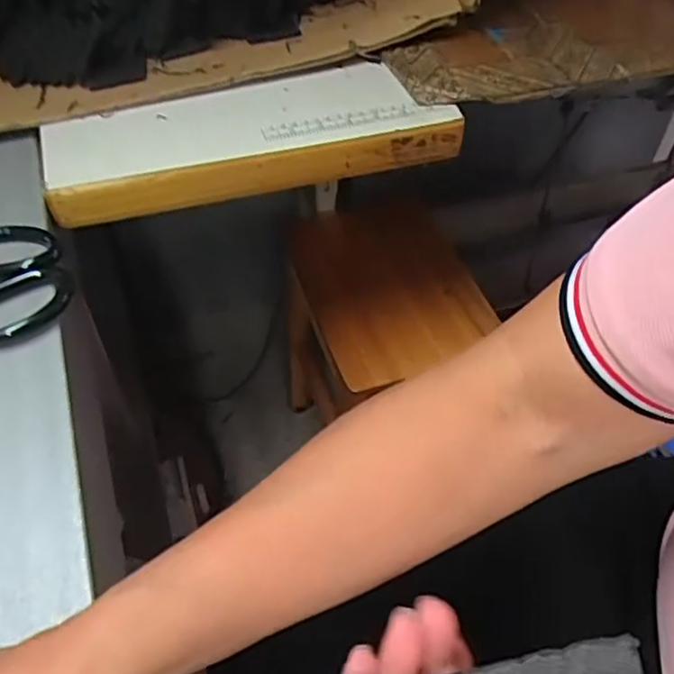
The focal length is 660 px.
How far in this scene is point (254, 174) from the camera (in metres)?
0.540

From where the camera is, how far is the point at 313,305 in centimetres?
84.8

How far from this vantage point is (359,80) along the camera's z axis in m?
0.611

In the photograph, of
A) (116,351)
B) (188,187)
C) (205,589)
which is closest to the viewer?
(205,589)

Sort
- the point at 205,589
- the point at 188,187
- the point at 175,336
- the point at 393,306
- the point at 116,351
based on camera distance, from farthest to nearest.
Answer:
the point at 175,336
the point at 116,351
the point at 393,306
the point at 188,187
the point at 205,589

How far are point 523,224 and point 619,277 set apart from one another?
1.060 m

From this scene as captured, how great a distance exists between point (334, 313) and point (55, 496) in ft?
1.739

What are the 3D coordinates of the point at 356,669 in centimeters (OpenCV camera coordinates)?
(0.8, 12.9, 25.8)

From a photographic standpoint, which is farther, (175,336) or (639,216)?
(175,336)

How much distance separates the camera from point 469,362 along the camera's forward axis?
0.930 ft

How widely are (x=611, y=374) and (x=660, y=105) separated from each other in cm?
107.0

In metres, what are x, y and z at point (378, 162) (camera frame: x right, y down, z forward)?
(0.036, -0.151, 0.574)

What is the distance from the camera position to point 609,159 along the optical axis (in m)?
1.262

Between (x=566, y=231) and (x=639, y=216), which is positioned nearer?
(x=639, y=216)

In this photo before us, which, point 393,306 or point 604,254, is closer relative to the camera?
point 604,254

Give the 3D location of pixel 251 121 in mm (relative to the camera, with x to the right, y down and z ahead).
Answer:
(-73, -185, 569)

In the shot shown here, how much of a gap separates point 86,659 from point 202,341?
3.681 feet

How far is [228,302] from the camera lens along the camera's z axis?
1.366m

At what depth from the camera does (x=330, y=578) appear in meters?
0.269

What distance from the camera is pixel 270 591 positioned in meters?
0.260

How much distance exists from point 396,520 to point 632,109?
1.081 metres

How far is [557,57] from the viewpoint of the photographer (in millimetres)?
626

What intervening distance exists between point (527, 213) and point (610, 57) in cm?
61.5
